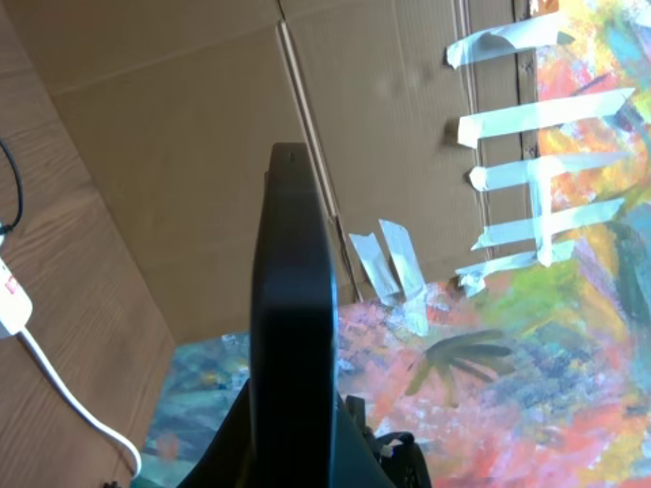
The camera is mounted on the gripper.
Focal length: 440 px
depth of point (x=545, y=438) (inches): 52.2
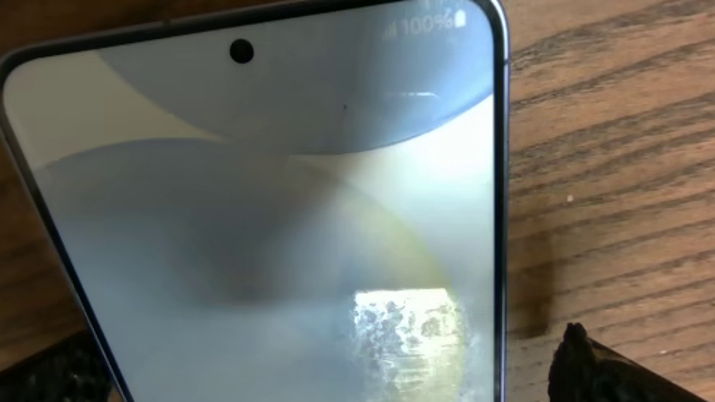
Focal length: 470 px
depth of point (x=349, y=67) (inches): 2.9
